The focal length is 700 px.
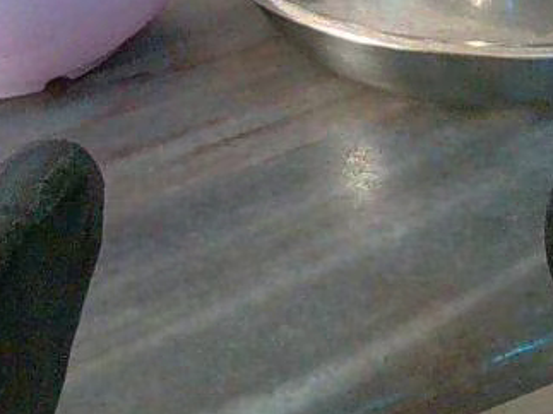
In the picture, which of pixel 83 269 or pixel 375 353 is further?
pixel 375 353

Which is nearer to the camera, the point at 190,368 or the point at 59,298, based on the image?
the point at 59,298

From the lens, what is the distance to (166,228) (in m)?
0.158

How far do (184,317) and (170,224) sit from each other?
26 mm

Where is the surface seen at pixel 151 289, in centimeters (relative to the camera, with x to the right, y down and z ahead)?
(-2.6, 1.7, 14.6)

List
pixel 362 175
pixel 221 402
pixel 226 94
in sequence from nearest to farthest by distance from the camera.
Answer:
1. pixel 221 402
2. pixel 362 175
3. pixel 226 94

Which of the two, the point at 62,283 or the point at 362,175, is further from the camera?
the point at 362,175

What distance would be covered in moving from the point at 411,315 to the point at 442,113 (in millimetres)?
63

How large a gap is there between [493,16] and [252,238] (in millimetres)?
111

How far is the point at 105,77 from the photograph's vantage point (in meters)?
0.202

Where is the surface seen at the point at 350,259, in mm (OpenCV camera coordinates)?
(16, 11, 147)

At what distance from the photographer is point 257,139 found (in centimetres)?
17.7

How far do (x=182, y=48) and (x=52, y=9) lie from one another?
0.056 meters

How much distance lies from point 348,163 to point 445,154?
0.077 feet

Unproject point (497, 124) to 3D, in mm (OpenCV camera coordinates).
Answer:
(55, -21, 173)

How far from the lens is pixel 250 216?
15.8 cm

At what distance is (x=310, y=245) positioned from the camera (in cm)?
15.1

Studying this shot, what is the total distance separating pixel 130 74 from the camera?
202 mm

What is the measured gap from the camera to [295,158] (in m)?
0.171

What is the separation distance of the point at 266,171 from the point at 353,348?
53 millimetres

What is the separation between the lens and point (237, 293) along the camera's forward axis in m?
0.143

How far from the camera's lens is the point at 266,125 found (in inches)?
7.11

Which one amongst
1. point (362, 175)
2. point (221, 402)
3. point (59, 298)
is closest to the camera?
point (59, 298)
